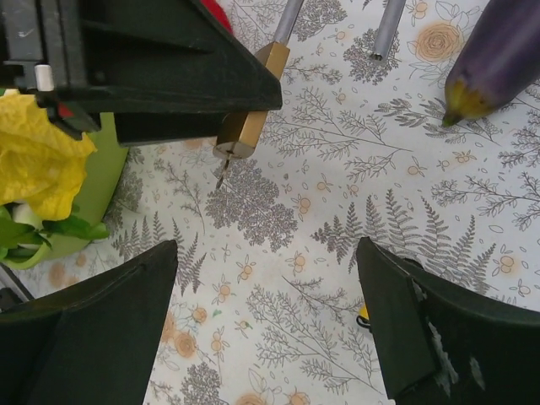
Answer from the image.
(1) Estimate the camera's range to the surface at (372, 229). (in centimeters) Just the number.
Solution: 31.4
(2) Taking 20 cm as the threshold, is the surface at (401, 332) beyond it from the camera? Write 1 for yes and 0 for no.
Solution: 0
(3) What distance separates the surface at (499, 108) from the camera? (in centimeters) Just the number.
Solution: 26.4
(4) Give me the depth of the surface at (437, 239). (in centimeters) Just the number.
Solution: 28.9
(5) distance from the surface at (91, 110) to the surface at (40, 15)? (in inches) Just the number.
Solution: 1.5
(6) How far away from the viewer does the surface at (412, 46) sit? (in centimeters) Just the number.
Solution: 32.4
